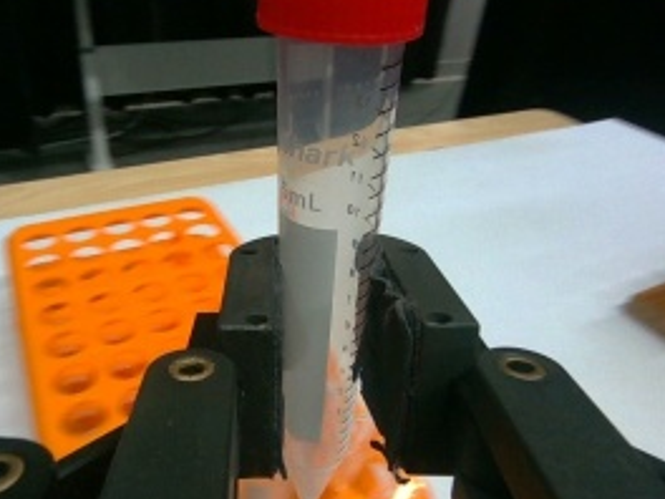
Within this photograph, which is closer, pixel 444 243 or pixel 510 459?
pixel 510 459

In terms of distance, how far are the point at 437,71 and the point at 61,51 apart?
5.828 feet

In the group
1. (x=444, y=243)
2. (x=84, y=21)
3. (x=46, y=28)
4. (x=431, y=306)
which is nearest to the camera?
(x=431, y=306)

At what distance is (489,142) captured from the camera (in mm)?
622

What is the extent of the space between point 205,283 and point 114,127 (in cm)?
197.4

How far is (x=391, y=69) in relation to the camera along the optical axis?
0.221 feet

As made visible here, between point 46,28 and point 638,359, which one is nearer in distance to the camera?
point 638,359

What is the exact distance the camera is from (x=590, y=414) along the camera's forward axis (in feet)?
0.215

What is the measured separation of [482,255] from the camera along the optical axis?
0.430m

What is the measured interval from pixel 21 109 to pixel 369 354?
5.622 feet

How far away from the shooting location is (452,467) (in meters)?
0.084

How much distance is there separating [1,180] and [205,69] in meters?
0.751

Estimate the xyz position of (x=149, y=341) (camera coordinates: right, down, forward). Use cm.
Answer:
(-8.5, 4.3, 24.5)

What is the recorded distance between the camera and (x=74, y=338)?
0.241 meters

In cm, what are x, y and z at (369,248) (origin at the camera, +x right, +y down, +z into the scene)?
(0.5, 0.0, 8.0)

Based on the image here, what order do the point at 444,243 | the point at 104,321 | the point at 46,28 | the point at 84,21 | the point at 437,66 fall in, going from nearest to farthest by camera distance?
the point at 104,321, the point at 444,243, the point at 84,21, the point at 46,28, the point at 437,66

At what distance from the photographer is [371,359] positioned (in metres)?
0.094

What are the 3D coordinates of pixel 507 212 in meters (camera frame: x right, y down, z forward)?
(0.149, -0.031, 0.491)

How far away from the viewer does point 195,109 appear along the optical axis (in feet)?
7.423

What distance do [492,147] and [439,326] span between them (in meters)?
0.568

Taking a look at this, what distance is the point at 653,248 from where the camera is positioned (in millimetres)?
471

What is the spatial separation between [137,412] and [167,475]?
0.011m

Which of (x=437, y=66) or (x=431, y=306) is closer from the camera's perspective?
(x=431, y=306)
